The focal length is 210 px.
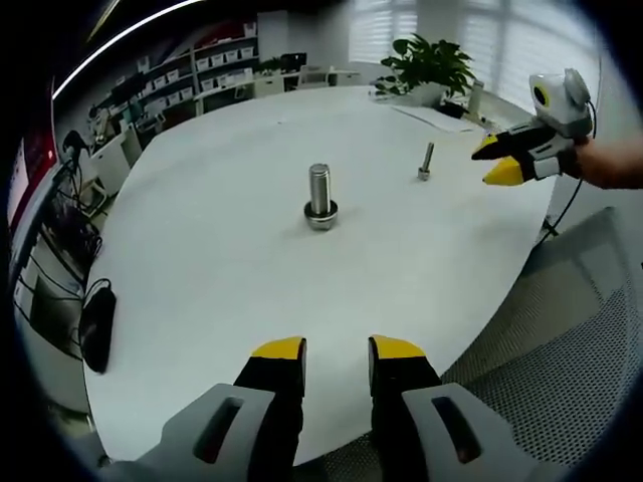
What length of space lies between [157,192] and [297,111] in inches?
18.41

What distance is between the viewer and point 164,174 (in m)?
0.347

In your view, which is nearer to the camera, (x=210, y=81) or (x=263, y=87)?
(x=263, y=87)

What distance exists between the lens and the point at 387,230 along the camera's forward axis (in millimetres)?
230

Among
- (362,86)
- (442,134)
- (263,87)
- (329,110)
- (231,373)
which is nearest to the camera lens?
(231,373)

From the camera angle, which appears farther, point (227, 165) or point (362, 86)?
point (362, 86)

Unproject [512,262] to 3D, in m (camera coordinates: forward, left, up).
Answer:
(0.198, -0.228, -0.023)

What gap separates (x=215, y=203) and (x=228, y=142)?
0.254 meters

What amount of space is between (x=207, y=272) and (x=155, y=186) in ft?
1.034

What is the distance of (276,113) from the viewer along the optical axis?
560 mm

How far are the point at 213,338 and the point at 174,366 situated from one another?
0.052 meters

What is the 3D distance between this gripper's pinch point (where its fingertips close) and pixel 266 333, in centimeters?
6.4

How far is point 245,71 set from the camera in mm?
2096

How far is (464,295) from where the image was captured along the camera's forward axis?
0.574 ft

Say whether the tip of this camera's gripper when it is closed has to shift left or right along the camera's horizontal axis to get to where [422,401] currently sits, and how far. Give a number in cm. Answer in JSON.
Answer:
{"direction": "right", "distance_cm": 3.3}

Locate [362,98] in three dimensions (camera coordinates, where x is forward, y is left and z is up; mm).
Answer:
(724, -119, 602)

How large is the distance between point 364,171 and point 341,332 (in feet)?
0.795

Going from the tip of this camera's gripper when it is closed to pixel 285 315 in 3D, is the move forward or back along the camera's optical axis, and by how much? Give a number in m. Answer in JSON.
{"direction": "forward", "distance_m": 0.042}

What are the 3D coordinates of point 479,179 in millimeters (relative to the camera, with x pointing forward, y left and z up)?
(323, -280, 125)

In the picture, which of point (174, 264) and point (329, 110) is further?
point (329, 110)

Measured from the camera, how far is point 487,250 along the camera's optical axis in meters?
0.211

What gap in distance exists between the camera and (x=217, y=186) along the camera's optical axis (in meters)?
0.294

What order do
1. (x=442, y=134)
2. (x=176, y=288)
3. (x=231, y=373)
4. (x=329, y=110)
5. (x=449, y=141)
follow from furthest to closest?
(x=329, y=110)
(x=442, y=134)
(x=449, y=141)
(x=176, y=288)
(x=231, y=373)

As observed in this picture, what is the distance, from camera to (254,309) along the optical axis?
0.169 m

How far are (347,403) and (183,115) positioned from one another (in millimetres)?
5035

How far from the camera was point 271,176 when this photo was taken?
0.303m

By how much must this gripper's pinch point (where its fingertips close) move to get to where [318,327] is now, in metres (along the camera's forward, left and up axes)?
(0.037, 0.009, -0.016)
